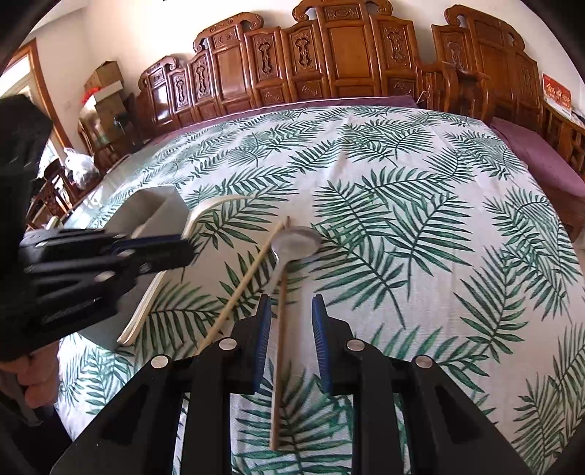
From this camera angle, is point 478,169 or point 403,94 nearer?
point 478,169

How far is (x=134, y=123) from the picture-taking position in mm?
1387

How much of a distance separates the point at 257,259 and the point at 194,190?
0.672ft

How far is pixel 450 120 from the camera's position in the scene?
35.5cm

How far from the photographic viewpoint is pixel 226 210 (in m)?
0.27

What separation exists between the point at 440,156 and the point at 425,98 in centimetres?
70.9

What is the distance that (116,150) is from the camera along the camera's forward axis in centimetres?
130.3

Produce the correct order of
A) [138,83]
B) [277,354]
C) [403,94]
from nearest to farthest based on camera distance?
1. [277,354]
2. [403,94]
3. [138,83]

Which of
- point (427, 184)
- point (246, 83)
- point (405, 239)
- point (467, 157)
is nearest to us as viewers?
point (405, 239)

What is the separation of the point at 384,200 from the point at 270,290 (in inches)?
5.87

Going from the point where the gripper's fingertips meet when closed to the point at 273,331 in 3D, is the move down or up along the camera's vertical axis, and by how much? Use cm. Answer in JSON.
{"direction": "down", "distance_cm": 2.6}

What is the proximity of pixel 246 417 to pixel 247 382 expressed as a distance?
0.300 ft

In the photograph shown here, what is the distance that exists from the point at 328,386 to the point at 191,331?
0.15 meters

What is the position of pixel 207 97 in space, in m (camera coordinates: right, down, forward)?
(-0.554, -0.991, 1.179)

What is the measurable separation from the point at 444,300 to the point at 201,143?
1.991 ft

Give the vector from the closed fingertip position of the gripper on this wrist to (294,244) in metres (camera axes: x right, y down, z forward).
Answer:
(0.002, -0.039, 0.075)

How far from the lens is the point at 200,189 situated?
0.33 m

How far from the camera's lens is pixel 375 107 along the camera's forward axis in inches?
17.44

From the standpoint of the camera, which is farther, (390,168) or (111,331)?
(390,168)

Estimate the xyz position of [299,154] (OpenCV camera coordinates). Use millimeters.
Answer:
(13, -144, 332)

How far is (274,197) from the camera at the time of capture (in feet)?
0.86

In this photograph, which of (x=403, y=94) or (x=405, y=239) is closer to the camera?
(x=405, y=239)

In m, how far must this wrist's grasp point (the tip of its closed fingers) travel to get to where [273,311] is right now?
0.04

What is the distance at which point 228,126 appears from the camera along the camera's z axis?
56.3cm

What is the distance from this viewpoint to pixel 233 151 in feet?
1.33

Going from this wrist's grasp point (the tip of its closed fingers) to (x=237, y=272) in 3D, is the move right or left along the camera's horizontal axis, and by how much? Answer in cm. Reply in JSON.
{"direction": "left", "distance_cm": 5.1}

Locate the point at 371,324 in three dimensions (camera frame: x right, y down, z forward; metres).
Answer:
(0.056, 0.055, 0.145)
